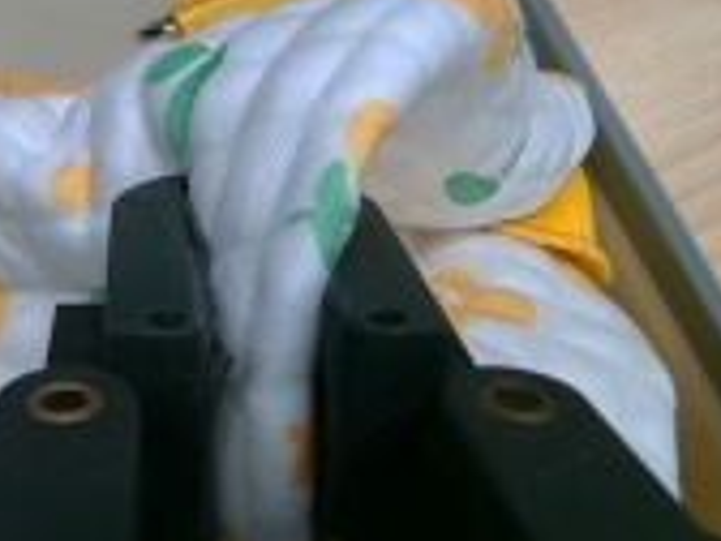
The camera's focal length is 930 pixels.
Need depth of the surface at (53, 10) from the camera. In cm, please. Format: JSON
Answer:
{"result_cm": 26.5}
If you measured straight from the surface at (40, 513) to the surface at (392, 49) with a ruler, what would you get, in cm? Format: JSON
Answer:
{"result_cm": 6.7}
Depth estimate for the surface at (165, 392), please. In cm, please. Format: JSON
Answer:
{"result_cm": 7.7}
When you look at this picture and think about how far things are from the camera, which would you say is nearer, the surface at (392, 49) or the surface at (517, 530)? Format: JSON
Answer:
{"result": "surface at (517, 530)"}
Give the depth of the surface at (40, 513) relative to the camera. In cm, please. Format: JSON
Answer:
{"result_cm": 5.9}
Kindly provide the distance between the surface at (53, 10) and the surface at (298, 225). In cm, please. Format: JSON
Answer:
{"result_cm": 20.6}
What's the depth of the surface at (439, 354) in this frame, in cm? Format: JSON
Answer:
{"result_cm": 8.3}
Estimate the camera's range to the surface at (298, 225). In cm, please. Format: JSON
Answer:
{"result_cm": 9.2}
